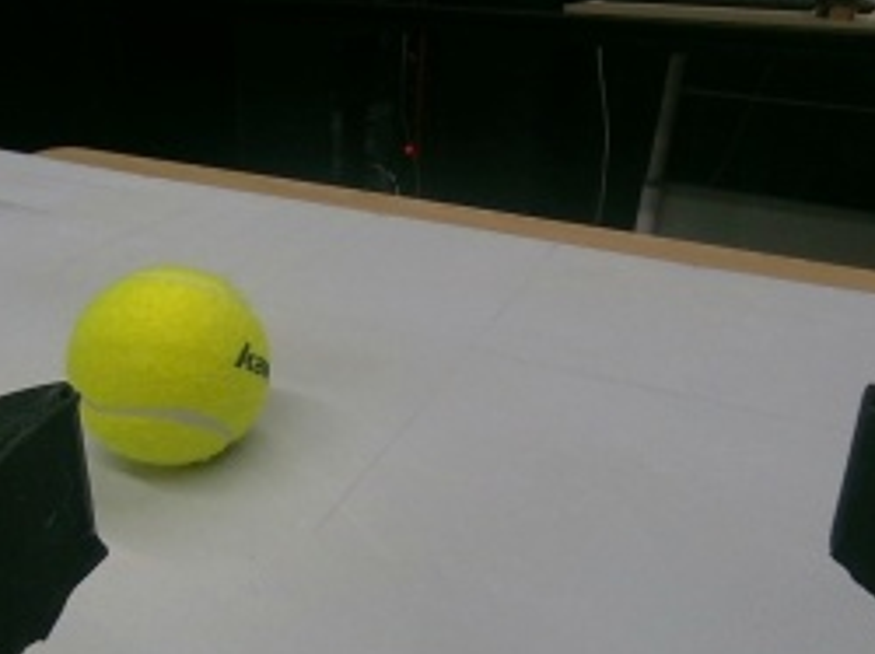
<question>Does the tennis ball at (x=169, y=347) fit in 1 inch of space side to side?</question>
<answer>No.</answer>
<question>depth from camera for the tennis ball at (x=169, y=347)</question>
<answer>That's 22.5 centimetres.</answer>
